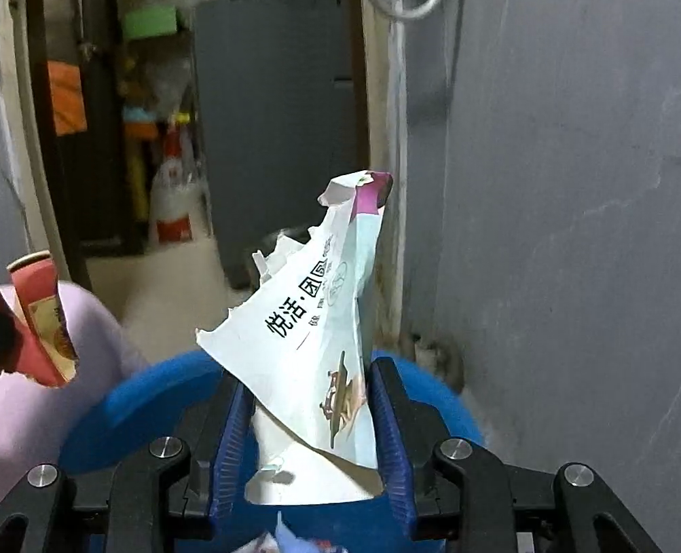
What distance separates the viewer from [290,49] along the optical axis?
99.1 centimetres

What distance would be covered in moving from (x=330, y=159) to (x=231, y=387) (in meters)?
1.108

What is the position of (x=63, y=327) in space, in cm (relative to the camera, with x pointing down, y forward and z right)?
(2.4, 15.6, -12.2)

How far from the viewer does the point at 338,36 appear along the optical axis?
3.324ft

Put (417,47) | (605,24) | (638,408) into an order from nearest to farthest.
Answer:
(605,24), (638,408), (417,47)

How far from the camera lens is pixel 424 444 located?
0.265 feet

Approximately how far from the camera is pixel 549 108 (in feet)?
1.620

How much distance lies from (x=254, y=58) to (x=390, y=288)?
68.2cm

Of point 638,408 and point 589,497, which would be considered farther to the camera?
point 638,408

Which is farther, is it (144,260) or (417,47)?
(144,260)

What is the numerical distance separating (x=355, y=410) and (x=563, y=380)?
564mm

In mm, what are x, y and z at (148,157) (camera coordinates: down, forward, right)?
(-490, 1546, -788)

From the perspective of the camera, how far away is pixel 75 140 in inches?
49.95

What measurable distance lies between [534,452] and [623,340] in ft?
0.981

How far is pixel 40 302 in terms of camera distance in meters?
0.148

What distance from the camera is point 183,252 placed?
1.540 m

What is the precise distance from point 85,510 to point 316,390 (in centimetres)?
7.3

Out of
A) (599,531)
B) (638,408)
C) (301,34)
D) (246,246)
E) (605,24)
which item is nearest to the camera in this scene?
(599,531)

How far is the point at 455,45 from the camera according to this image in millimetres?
677

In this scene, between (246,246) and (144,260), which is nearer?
(246,246)

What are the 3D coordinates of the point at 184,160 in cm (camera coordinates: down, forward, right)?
(-46.5, 154.6, -62.1)

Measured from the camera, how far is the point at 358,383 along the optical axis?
4.51 inches

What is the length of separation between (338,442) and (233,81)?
1.064 meters
